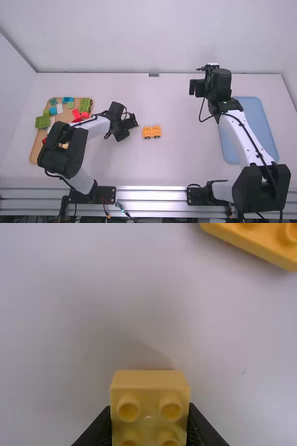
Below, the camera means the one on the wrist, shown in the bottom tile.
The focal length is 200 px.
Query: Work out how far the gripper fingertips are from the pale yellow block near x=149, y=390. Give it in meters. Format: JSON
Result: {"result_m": 0.023}
